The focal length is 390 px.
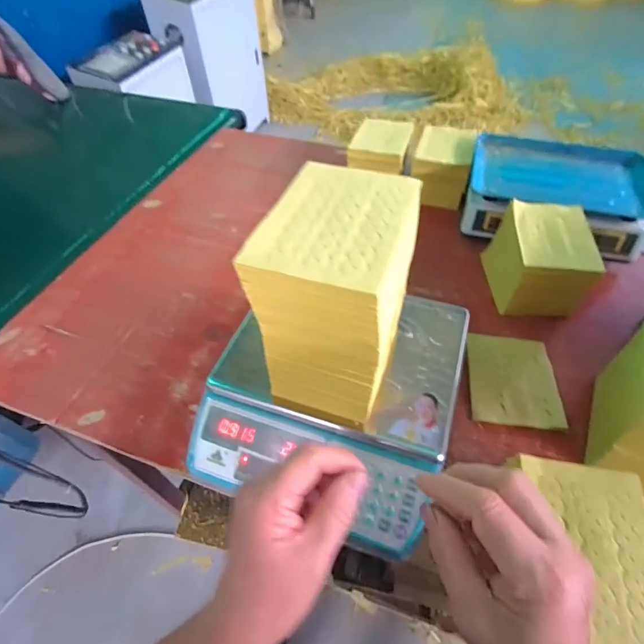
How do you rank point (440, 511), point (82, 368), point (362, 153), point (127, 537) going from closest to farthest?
point (440, 511) < point (82, 368) < point (362, 153) < point (127, 537)

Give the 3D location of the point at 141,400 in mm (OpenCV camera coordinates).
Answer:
(-273, 118, 585)

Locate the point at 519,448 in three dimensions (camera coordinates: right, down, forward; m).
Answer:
(0.261, 0.167, 0.506)

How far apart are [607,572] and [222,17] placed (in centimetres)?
276.1

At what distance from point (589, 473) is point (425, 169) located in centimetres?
64.4

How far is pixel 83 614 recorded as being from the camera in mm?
1123

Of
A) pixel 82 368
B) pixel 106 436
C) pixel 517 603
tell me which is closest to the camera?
pixel 517 603

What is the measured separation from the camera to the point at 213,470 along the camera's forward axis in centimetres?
47.6

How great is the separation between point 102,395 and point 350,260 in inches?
19.25

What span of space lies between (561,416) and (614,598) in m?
0.237

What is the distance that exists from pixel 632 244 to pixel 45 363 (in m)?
1.023

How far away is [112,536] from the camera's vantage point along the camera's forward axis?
1.259 metres

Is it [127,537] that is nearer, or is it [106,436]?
[106,436]

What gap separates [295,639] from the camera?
104.5 cm

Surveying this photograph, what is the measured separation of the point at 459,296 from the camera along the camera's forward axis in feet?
2.249

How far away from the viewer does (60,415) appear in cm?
57.3

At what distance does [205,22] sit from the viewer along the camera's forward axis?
81.95 inches

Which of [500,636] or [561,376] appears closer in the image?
[500,636]

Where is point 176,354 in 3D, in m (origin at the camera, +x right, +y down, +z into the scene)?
(-0.239, 0.053, 0.637)

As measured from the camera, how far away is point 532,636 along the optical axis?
188mm

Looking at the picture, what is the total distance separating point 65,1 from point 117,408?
2.261 metres

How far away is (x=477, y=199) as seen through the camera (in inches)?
29.02

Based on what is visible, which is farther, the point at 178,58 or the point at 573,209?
the point at 178,58
